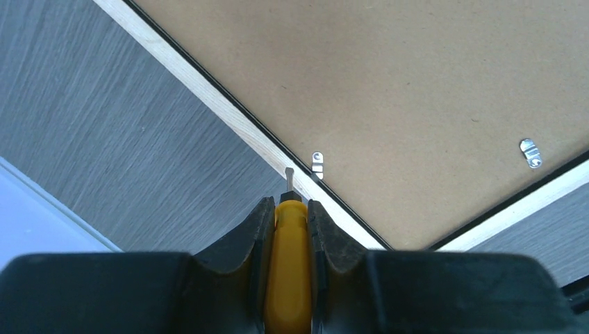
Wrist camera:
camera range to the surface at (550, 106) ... 18.8 cm
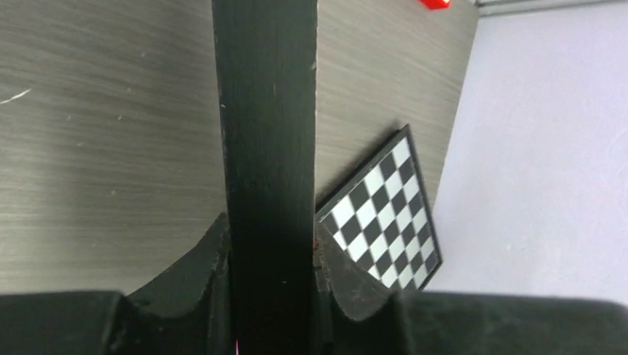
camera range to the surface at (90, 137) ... 34.9 cm
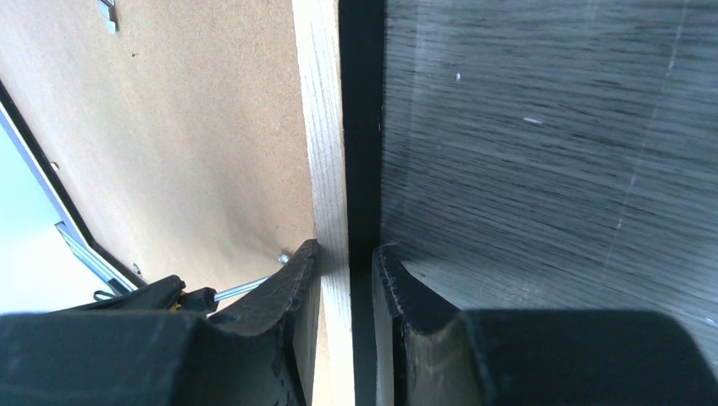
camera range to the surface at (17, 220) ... 64.2 cm
